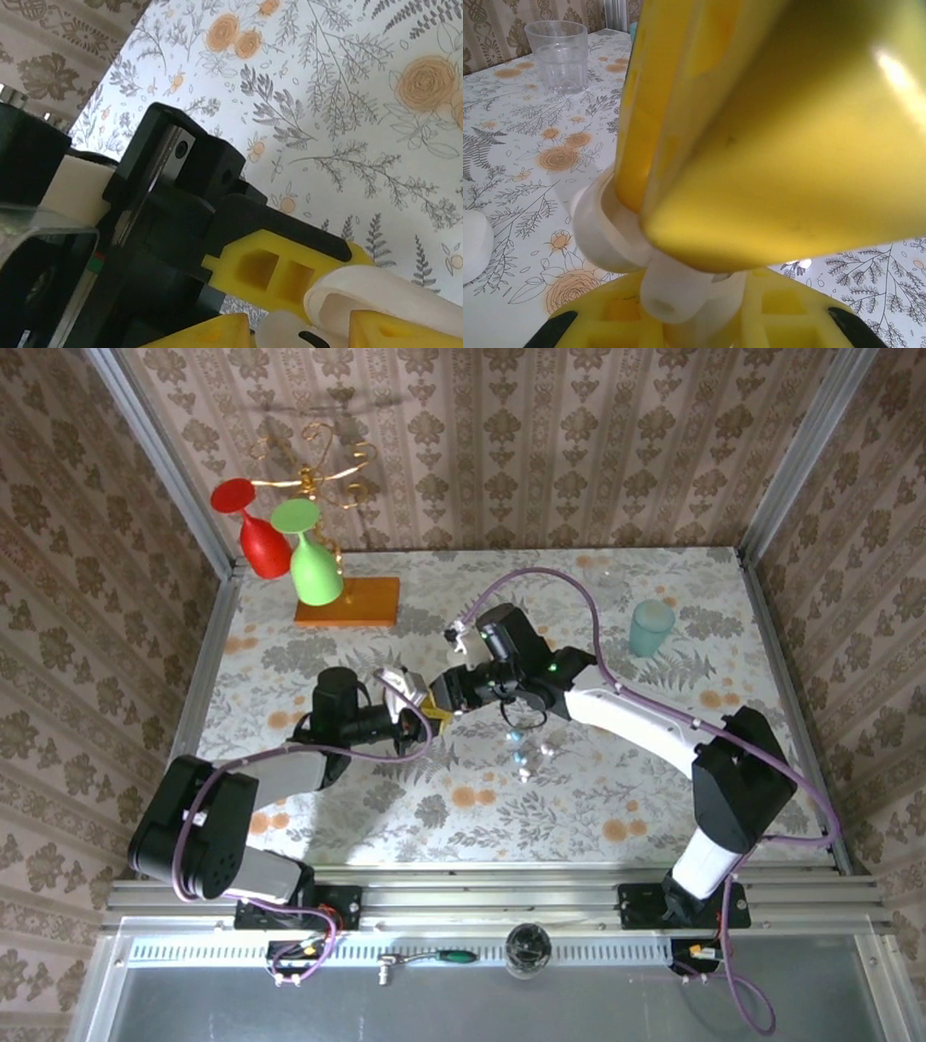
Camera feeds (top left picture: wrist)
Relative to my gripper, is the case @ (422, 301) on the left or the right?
right
